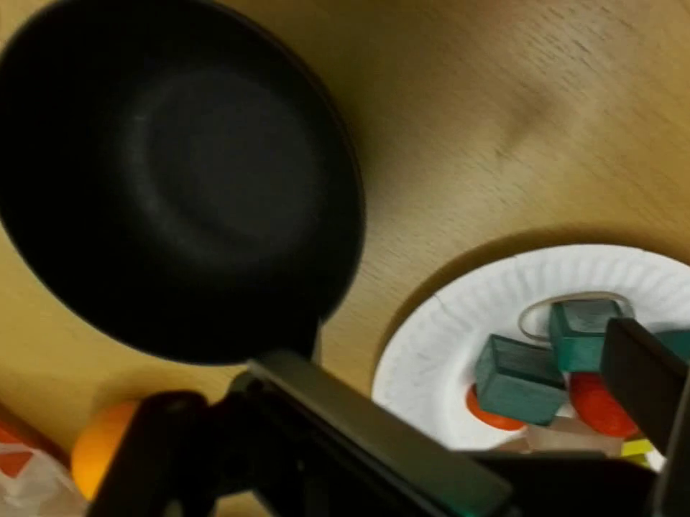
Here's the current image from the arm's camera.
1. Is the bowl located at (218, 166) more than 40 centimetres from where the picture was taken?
No.
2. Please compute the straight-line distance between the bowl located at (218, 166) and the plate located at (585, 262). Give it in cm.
Roughly 19.9 centimetres.
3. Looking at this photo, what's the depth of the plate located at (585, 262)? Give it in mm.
Roughly 269 millimetres.
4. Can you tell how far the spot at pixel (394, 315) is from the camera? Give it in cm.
Roughly 31.3 centimetres.
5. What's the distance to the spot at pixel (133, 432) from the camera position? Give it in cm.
Roughly 9.7 centimetres.
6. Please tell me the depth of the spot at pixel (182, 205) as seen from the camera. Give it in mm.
Roughly 298 millimetres.
